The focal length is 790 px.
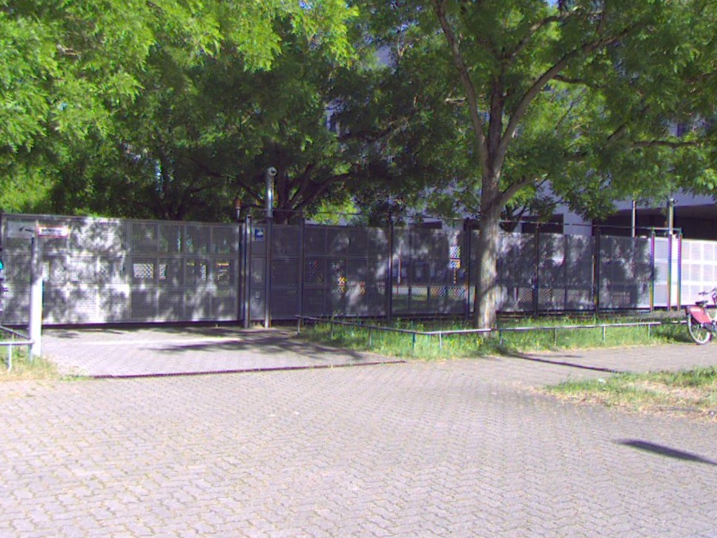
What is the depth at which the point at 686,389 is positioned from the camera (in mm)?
9417

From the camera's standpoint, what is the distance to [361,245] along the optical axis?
18917 mm

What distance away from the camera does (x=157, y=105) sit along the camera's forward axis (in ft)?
55.6

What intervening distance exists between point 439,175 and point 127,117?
8206 millimetres

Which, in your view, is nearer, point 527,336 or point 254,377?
point 254,377

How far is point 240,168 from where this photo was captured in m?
19.4

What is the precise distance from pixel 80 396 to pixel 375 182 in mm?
17239

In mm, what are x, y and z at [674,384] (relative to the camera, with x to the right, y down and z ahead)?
(3810, 1338, 9859)

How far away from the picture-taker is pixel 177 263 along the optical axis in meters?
16.4

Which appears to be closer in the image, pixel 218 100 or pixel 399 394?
pixel 399 394

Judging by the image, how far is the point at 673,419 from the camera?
798 cm

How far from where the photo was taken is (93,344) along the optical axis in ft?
39.3

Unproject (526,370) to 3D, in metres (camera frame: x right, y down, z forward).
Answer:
(2.26, 1.32, 10.91)

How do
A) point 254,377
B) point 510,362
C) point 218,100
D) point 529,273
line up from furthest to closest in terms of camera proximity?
point 529,273 → point 218,100 → point 510,362 → point 254,377

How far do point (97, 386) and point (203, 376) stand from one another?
1396 millimetres

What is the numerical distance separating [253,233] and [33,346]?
686 centimetres

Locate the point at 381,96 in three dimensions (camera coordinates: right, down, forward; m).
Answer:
(0.53, -3.98, 18.96)

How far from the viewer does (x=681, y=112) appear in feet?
57.1

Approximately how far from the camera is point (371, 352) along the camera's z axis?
12.2 metres

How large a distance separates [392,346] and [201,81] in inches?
273

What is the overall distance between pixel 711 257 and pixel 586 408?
21.2m

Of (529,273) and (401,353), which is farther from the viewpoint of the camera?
(529,273)

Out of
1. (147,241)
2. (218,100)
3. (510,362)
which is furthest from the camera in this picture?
(218,100)
